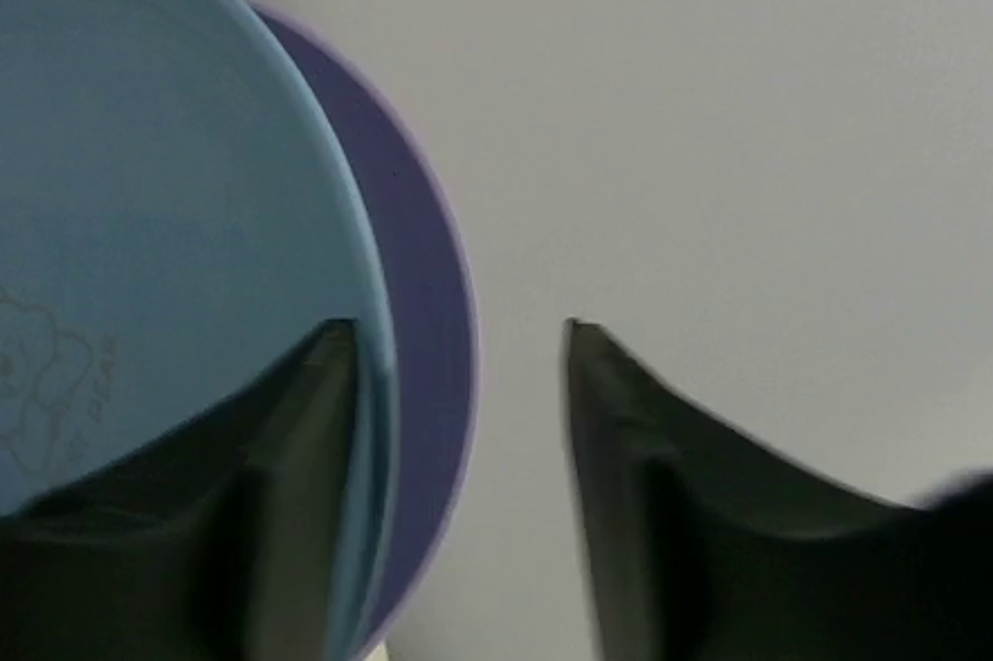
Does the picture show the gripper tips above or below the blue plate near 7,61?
below
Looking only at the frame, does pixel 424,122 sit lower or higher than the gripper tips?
higher
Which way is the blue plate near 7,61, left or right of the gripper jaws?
left
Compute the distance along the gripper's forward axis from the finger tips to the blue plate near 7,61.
around 0.068 m
